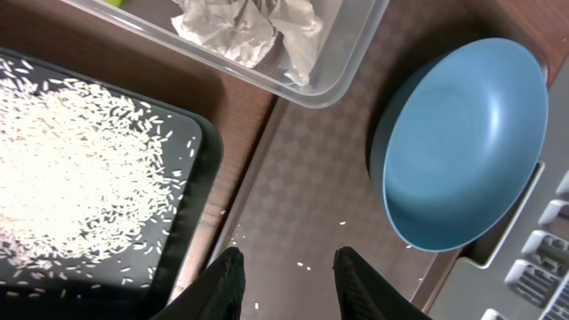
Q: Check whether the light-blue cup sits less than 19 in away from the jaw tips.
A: yes
